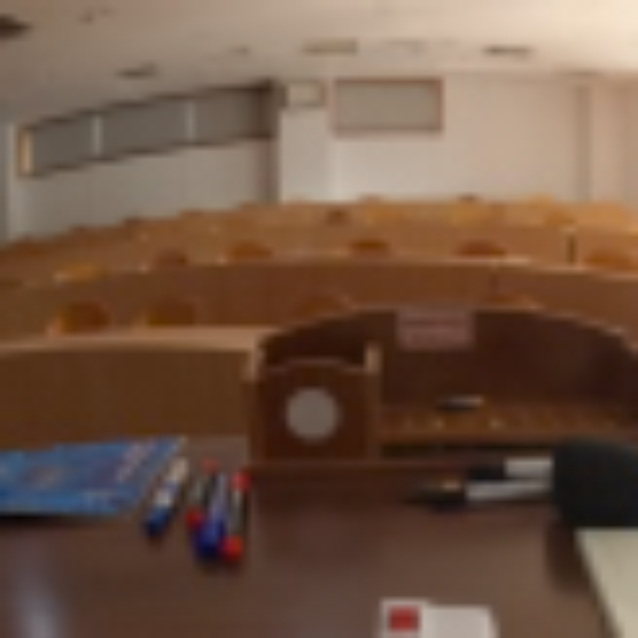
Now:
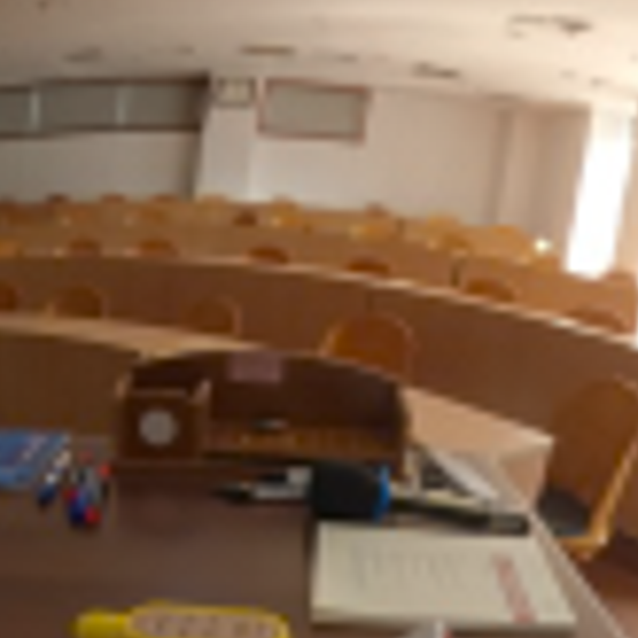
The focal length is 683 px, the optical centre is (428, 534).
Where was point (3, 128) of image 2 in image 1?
[67, 158]
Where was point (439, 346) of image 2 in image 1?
hidden
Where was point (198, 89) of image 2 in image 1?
[264, 96]
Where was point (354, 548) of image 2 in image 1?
out of view
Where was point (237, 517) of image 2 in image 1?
[441, 531]
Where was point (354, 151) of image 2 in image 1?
[434, 143]
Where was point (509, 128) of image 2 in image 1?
[588, 105]
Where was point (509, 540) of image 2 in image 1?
out of view
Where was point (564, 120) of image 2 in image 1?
out of view
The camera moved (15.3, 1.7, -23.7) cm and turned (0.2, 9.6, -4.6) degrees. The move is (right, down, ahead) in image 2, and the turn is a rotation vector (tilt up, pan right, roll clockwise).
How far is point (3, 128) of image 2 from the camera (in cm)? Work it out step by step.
Match in image 1: (67, 158)
Lens distortion: too large to triangulate
Estimated depth ≈ 549.3 cm
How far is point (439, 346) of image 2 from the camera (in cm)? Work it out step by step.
Match in image 1: hidden, so can't triangulate
Estimated depth ≈ 301.7 cm
